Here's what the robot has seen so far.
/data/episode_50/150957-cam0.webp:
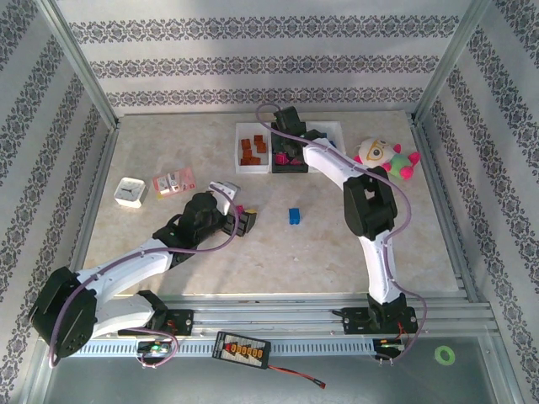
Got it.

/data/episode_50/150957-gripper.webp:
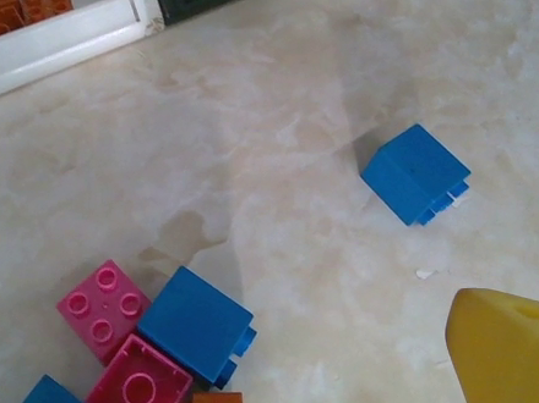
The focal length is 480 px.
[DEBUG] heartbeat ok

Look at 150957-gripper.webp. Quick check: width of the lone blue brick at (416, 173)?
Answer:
Approximately 46mm.
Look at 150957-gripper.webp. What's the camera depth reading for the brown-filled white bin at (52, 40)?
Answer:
Approximately 275mm.
